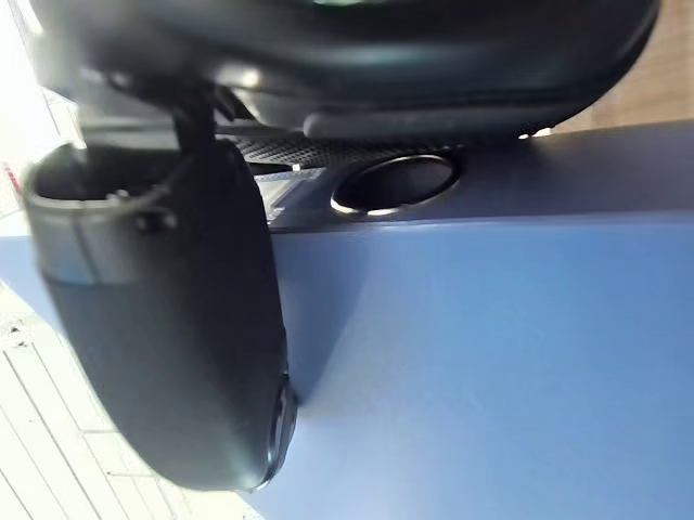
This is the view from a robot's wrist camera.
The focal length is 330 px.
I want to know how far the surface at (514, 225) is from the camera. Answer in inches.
2.1 inches, roughly.
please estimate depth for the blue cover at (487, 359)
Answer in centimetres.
Looks like 6.5 centimetres.
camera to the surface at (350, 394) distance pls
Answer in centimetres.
Roughly 7.8 centimetres from the viewpoint.
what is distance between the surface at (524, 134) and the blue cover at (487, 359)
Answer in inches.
The distance is about 2.0 inches.
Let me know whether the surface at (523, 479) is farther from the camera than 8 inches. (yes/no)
No.
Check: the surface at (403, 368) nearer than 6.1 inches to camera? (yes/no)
Yes.
